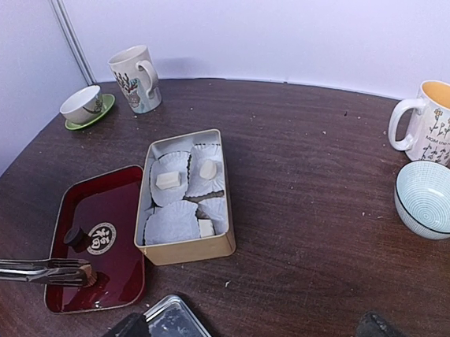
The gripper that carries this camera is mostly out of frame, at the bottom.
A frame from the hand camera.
**What advance is still needed to bring the fingertips level with the striped bowl at (433, 201)? Answer in a sentence.**
Ignoring sideways offset, the striped bowl at (433, 201) is ahead of the fingertips along the tool axis by 8 in.

**My fingers vs the striped bowl at (433, 201): how far apart, left to right? Answer in a sentence.**
The left/right displacement of the striped bowl at (433, 201) relative to the tool tip is 10 in right.

